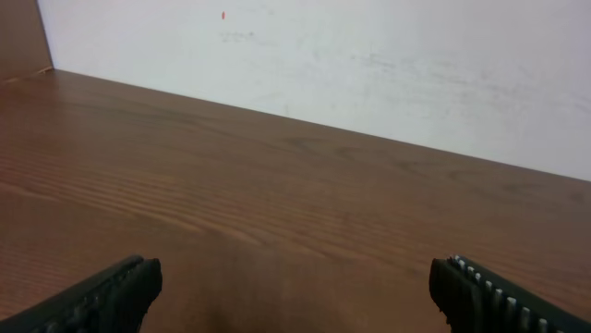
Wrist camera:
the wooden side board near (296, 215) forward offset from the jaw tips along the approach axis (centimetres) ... 24.9
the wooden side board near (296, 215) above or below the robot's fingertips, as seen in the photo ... above
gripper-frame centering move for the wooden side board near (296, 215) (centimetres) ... left: 0.1, down: 15.3
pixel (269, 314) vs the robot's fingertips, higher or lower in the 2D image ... lower
